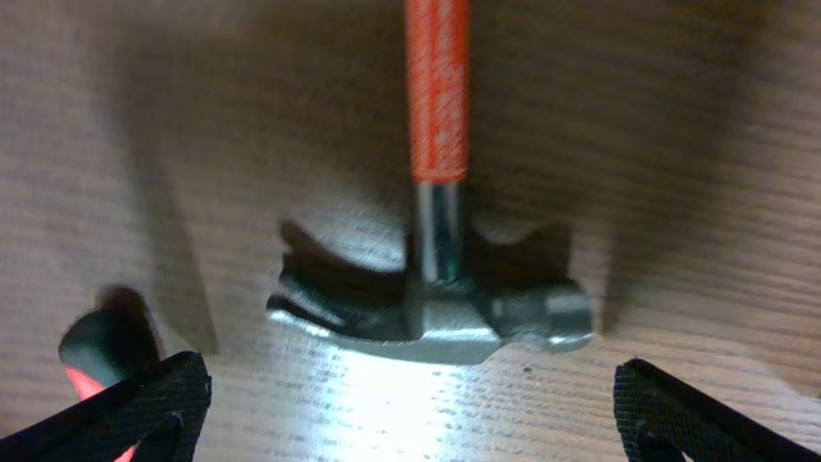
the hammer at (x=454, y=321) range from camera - 3 inches
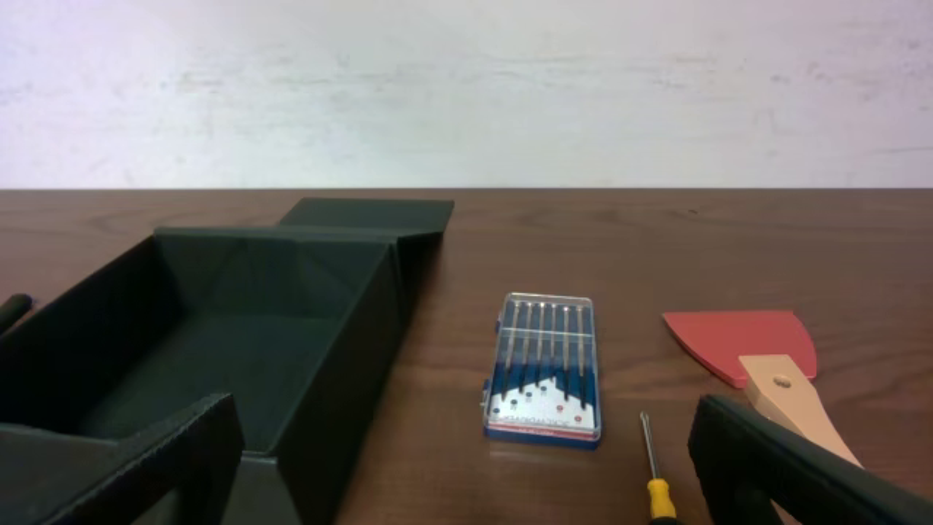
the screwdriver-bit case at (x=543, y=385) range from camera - 12 inches
